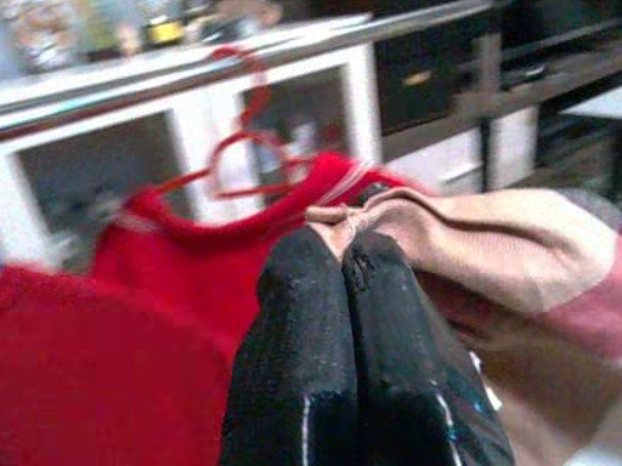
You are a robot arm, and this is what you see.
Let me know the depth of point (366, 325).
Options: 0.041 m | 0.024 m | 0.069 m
0.069 m
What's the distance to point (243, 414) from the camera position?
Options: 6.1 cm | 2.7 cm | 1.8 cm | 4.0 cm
6.1 cm
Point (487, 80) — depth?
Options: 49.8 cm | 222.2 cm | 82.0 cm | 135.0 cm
82.0 cm
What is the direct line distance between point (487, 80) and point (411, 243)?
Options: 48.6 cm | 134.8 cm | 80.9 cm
80.9 cm
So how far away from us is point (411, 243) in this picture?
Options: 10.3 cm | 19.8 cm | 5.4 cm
10.3 cm
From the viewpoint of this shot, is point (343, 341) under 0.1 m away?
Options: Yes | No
Yes
